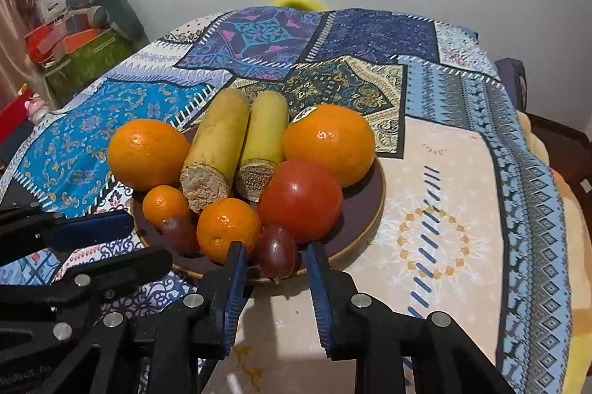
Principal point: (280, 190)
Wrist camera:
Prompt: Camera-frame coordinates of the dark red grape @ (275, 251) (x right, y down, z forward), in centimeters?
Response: (0.1, 3.1, 12.6)

